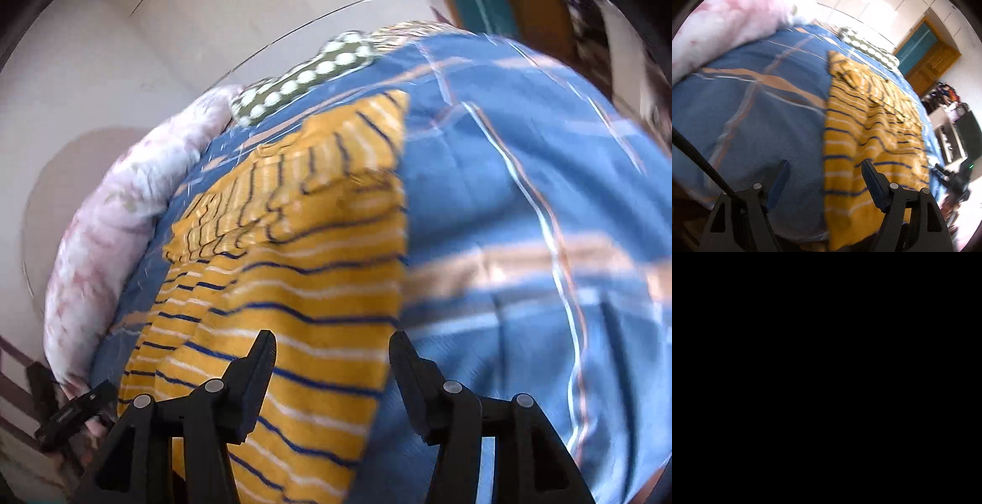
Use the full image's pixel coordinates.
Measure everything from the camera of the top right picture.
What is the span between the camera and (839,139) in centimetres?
16.1

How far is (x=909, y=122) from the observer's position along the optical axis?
0.31 meters

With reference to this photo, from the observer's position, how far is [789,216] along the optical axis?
0.322ft

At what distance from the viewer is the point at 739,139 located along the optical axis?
0.11 m

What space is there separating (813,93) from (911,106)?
1.454 feet

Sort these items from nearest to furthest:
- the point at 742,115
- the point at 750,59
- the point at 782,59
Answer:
the point at 742,115, the point at 750,59, the point at 782,59

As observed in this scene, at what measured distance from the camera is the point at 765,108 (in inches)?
5.76

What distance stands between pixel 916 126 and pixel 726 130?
49.1 cm

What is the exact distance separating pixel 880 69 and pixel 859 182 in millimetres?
591

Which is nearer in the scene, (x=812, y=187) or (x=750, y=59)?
(x=812, y=187)

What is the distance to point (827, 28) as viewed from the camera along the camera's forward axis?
2.365 feet

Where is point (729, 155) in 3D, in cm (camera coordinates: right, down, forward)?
(-10.3, 2.8, 9.4)

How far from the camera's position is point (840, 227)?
0.350ft

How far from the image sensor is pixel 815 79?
231mm

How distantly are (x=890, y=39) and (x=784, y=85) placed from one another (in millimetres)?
2344

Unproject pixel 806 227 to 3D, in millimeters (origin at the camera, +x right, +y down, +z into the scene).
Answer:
(-22, 112, 101)

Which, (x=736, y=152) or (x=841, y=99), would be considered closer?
(x=736, y=152)
